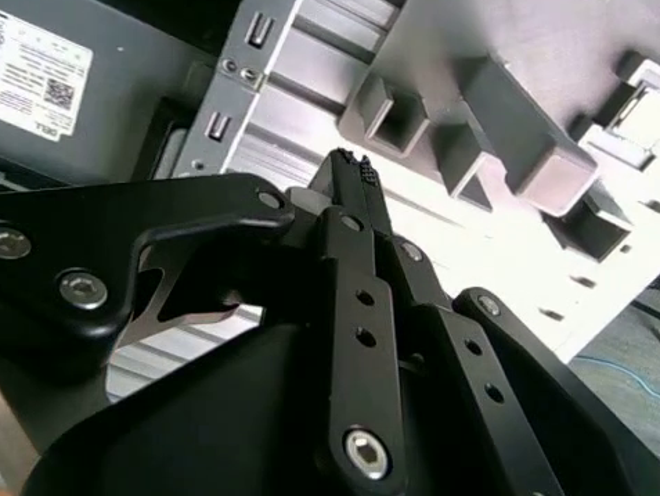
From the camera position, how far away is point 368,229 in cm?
12.5

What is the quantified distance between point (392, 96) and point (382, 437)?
1.013 ft

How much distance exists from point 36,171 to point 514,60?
11.17 inches

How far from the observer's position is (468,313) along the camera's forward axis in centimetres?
11.9

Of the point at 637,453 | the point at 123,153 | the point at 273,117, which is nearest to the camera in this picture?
the point at 637,453

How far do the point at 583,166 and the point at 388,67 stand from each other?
156 millimetres

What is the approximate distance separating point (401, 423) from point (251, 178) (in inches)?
2.63

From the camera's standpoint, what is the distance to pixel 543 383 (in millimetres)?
105

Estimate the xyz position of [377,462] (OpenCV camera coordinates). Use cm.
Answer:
(0.5, 2.5, 6.6)

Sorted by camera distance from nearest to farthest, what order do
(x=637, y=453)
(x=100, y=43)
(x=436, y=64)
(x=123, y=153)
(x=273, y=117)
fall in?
(x=637, y=453), (x=100, y=43), (x=123, y=153), (x=436, y=64), (x=273, y=117)

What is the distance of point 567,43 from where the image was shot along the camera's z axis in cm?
34.1

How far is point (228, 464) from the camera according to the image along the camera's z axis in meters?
0.063

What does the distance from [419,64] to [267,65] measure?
19.2 cm

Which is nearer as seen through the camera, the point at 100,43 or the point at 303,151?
the point at 100,43

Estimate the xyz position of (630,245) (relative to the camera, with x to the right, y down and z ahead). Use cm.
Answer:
(23.5, -0.2, 43.8)

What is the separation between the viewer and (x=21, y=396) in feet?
0.222

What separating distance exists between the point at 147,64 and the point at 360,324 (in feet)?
0.501

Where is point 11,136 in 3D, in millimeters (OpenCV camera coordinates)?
(-128, -45, 211)

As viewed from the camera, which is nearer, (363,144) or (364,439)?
(364,439)

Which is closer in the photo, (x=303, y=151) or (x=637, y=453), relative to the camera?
(x=637, y=453)

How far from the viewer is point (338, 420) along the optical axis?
0.220 feet

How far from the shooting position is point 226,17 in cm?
24.0

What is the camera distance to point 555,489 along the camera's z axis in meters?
0.073
